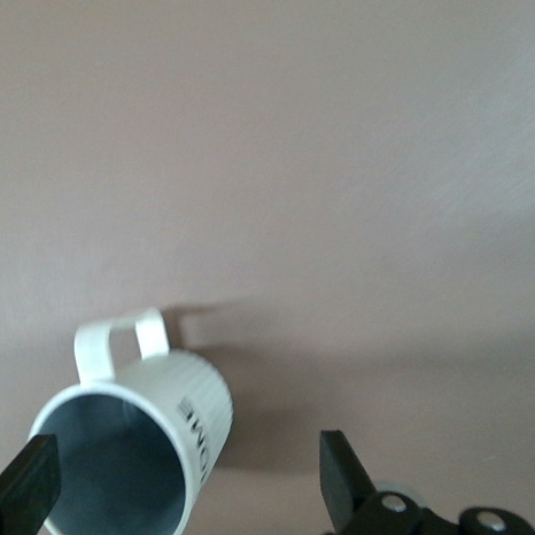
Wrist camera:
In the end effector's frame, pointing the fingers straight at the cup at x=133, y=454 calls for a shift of 1.5 inches left and 2.1 inches down.
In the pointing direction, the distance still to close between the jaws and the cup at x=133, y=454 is 3.4 inches.
